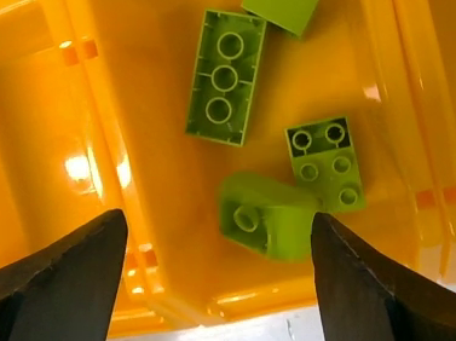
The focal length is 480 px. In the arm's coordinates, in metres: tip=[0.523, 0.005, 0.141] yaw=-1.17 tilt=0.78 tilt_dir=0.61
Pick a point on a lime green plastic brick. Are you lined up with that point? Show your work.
Lime green plastic brick: pixel (230, 46)
Spot straight below the gripper: (261, 182)
Offset right in the picture ≈ -0.016 m
Offset up in the picture ≈ 0.067 m
Picture right, in the arm's axes = (cos(yaw), sin(yaw)) = (cos(-1.17), sin(-1.17)) = (0.390, -0.921)
Picture up, in the arm's axes = (-sin(yaw), cos(yaw)) = (0.921, 0.390)
Move = offset right × picture right + offset up × picture up = -0.016 × (0.390, -0.921) + 0.067 × (0.921, 0.390) = (0.055, 0.041) m
New position = tip + move = (0.523, 0.005) + (0.055, 0.041) = (0.578, 0.046) m
Length of the move = √(0.055² + 0.041²) = 0.069 m
Lined up (within 0.02 m)? 0.069 ≥ 0.02, so no
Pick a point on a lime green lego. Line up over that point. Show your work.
Lime green lego: pixel (287, 4)
Spot straight below the gripper: (261, 182)
Offset right in the picture ≈ 0.013 m
Offset up in the picture ≈ 0.082 m
Picture right, in the arm's axes = (cos(yaw), sin(yaw)) = (cos(-1.17), sin(-1.17)) = (0.390, -0.921)
Picture up, in the arm's axes = (-sin(yaw), cos(yaw)) = (0.921, 0.390)
Move = offset right × picture right + offset up × picture up = 0.013 × (0.390, -0.921) + 0.082 × (0.921, 0.390) = (0.081, 0.020) m
New position = tip + move = (0.523, 0.005) + (0.081, 0.020) = (0.604, 0.025) m
Length of the move = √(0.081² + 0.020²) = 0.083 m
Lined up before moving (within 0.02 m)? 0.083 ≥ 0.02, so no
